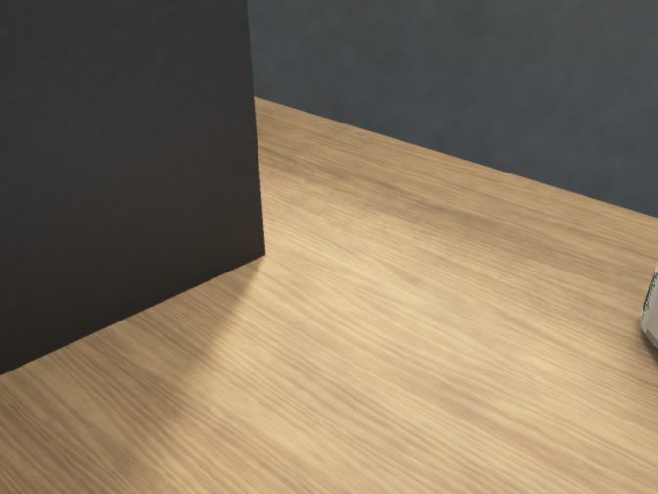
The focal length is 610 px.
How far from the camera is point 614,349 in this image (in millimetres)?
376

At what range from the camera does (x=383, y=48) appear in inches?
31.48

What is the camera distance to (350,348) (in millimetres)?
379

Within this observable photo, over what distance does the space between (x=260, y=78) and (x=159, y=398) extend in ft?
2.36

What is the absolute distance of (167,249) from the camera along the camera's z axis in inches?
15.97

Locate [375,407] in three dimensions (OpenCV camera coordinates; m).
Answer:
(0.026, 0.088, 0.338)

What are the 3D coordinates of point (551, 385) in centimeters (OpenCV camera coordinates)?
(12.8, 7.9, 35.1)

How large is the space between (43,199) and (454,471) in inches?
10.20

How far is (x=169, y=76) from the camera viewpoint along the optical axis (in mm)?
357

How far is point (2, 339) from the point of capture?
13.92 inches

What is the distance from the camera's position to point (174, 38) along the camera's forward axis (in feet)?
1.15

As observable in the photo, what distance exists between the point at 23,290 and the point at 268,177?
10.79 inches

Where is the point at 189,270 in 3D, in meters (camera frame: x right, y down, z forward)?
(-0.096, 0.016, 0.425)

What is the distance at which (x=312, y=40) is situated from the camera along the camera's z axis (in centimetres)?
87.2

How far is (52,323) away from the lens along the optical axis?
1.216 feet

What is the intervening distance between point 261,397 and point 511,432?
0.14 m
